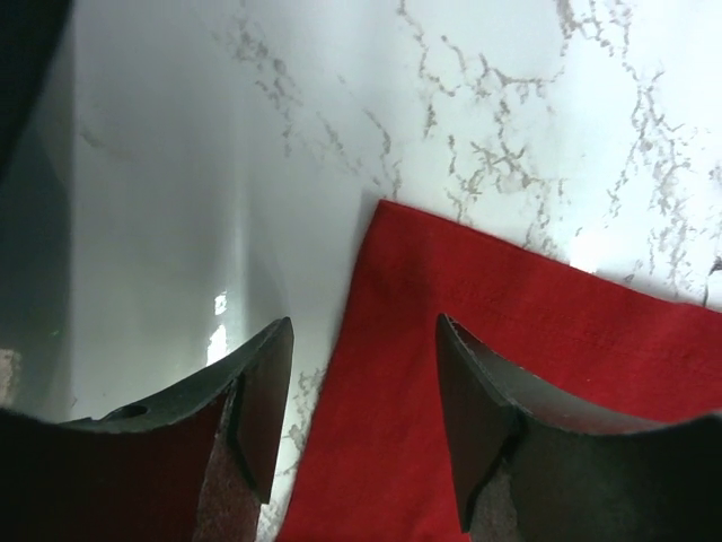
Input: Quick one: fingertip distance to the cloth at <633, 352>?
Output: 4.2in in a straight line.
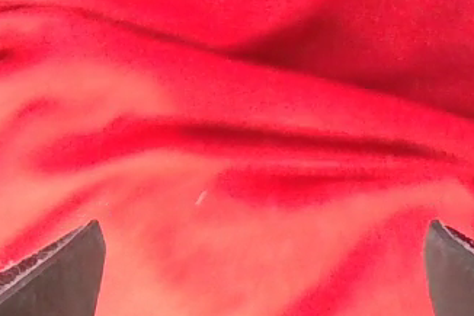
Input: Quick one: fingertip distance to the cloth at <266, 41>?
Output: 2.7in in a straight line.
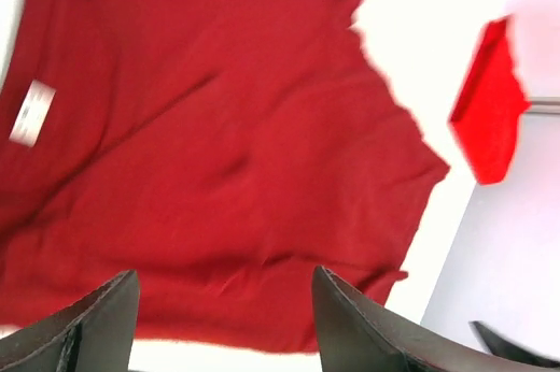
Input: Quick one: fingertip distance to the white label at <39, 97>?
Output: 7.4in in a straight line.
